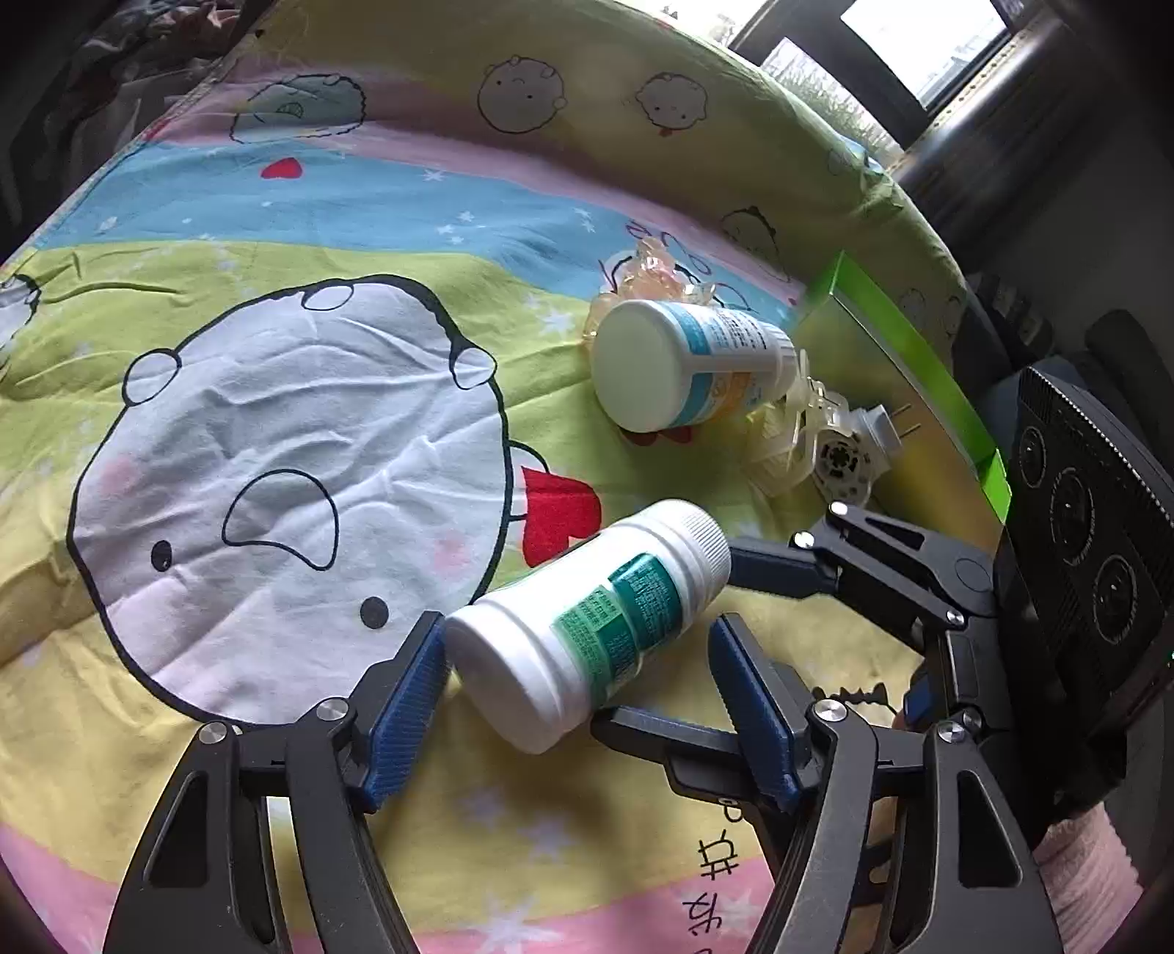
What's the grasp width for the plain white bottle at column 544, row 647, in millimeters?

Roughly 36mm

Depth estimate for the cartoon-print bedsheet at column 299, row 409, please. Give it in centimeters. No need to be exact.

Roughly 12cm

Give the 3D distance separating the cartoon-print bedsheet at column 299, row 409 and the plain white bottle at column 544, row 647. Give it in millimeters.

Roughly 101mm

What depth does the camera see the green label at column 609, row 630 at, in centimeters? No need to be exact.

Roughly 10cm

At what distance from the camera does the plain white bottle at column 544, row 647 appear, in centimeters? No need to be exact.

Roughly 9cm

